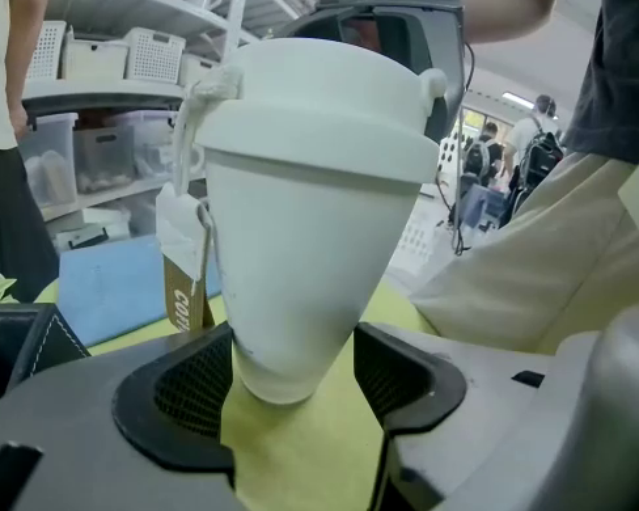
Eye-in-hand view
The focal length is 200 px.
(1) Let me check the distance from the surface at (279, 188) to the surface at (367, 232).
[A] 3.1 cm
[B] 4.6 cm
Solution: A
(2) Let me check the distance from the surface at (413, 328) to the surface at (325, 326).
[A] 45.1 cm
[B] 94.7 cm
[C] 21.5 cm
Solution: C
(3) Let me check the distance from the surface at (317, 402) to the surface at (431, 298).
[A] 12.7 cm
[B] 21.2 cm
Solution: B
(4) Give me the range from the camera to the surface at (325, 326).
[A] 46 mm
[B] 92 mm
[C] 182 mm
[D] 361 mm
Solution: B
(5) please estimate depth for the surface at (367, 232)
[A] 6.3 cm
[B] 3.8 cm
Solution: A
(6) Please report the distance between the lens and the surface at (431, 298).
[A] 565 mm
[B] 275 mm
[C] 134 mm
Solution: B
